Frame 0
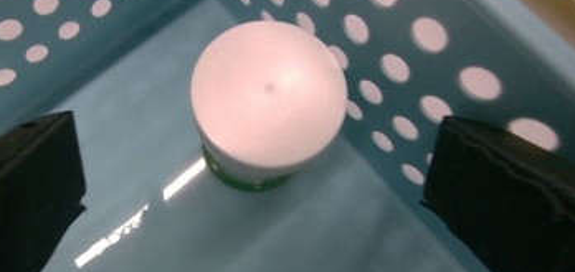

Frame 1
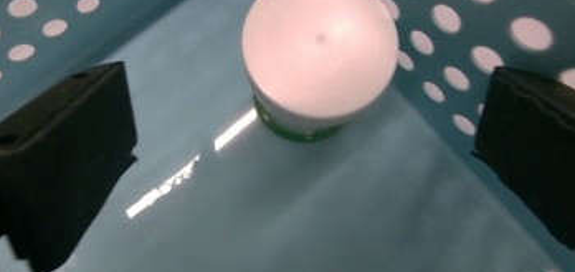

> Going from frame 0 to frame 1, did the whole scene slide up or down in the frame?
up
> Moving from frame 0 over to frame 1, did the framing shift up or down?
down
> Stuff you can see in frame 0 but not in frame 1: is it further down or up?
up
